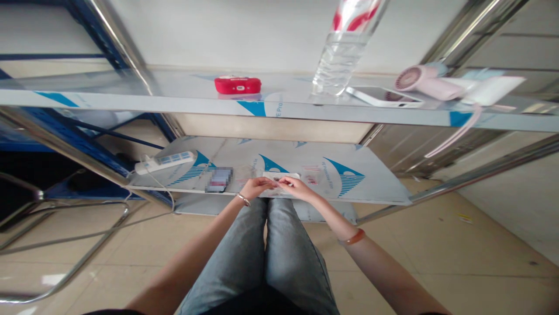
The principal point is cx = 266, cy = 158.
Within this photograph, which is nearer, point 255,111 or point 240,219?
point 255,111

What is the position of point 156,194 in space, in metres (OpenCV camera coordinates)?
(-0.665, 0.287, 0.843)

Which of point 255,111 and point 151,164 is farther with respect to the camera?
point 151,164

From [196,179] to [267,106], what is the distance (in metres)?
0.540

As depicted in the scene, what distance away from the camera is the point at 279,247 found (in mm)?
398

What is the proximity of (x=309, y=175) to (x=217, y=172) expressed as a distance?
0.427 metres

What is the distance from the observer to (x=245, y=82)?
256 millimetres

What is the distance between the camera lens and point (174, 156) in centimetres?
68.2

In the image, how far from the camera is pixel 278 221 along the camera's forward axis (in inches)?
18.81

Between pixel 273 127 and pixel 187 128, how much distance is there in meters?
0.544

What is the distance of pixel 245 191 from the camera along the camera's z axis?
1.208 feet

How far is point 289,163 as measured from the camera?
710mm

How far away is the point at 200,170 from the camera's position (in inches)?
25.82

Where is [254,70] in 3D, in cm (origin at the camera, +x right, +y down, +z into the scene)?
(-5.2, -48.9, 58.0)

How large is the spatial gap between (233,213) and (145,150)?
3.919ft

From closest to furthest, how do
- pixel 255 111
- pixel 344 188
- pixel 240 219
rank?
pixel 255 111, pixel 240 219, pixel 344 188

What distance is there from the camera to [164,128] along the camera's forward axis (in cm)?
85.0

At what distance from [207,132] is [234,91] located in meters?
0.704

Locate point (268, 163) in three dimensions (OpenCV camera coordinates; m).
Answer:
(0.010, 0.037, 0.702)

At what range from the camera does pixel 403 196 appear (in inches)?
21.75

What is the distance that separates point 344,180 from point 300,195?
365mm

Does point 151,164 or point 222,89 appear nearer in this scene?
point 222,89

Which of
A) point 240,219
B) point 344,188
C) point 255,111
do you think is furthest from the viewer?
point 344,188
